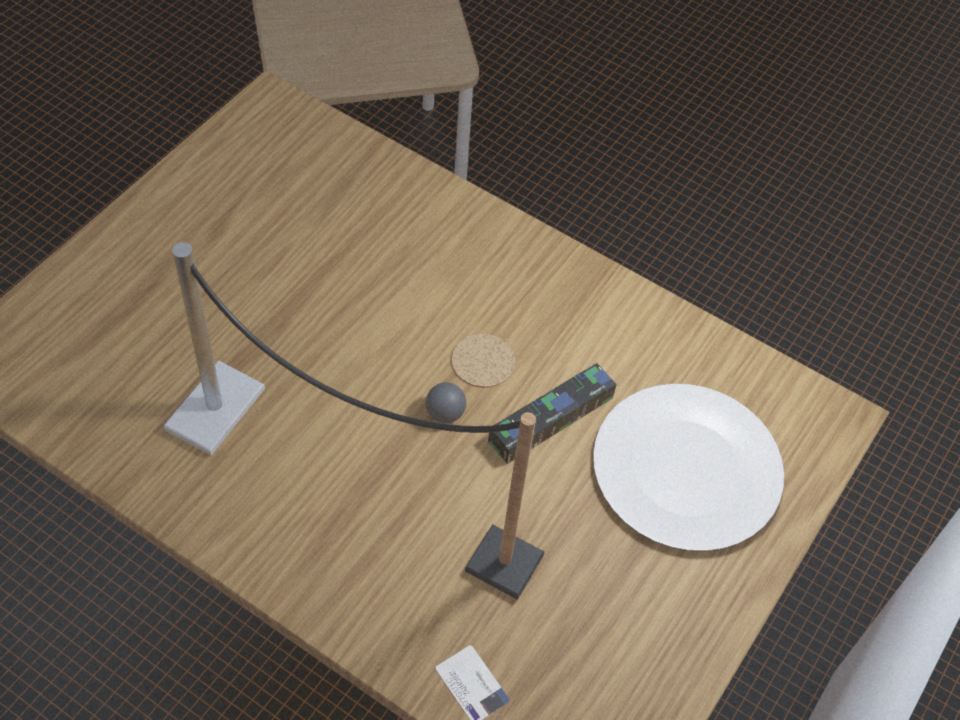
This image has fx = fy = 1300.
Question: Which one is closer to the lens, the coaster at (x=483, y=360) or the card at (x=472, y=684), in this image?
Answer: The card is the nearer one.

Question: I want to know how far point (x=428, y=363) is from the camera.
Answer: Its depth is about 1.86 m.

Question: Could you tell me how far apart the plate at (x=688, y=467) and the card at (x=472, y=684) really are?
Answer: roughly 0.43 m

